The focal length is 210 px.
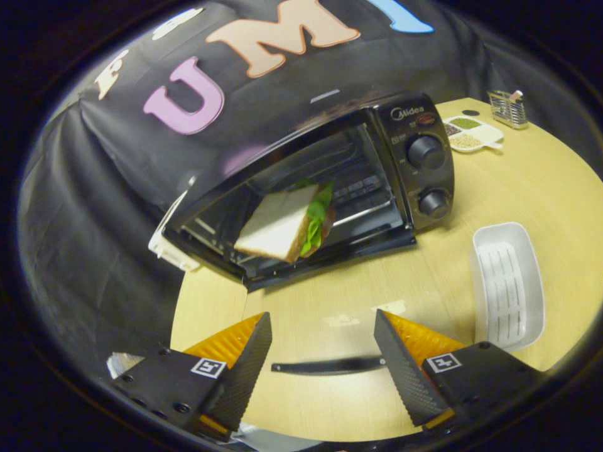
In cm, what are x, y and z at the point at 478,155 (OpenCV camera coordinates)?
(32.6, -16.1, 25.7)

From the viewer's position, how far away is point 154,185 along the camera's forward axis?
73.2cm

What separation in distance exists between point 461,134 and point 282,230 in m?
0.435

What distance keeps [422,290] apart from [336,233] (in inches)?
5.77

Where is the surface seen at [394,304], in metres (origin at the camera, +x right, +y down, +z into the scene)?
(0.108, 0.107, 0.208)

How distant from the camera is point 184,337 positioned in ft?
1.235

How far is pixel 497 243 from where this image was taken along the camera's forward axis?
0.164 meters

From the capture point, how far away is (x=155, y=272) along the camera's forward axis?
696 mm

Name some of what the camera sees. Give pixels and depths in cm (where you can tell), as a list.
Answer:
- white ribbed plastic tray (507, 285)
- pale wooden counter (356, 282): 25.7 cm
- black toaster oven (331, 182)

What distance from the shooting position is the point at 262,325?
0.119m

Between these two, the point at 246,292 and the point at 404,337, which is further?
the point at 246,292

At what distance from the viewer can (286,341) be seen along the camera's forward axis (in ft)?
0.815

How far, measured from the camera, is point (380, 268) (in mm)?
251

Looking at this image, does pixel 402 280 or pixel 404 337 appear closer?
pixel 404 337

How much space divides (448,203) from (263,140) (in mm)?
227

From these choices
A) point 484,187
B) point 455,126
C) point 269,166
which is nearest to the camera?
point 269,166

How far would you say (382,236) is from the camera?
0.831 feet

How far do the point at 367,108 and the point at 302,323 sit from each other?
294mm
